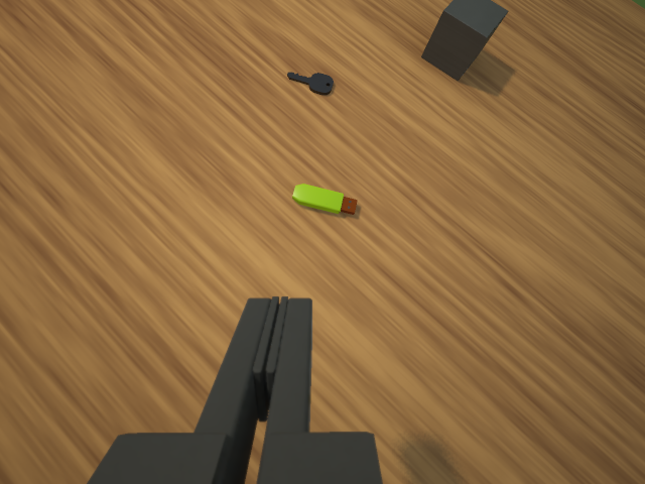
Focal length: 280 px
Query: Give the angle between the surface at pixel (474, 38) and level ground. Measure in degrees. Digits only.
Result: 90
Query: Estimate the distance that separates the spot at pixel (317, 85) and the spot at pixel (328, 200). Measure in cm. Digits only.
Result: 12.0
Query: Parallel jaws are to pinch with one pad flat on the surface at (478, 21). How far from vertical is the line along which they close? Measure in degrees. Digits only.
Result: 0
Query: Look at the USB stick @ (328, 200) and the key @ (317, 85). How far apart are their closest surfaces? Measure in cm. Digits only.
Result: 9.8
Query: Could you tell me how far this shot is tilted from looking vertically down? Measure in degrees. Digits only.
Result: 18
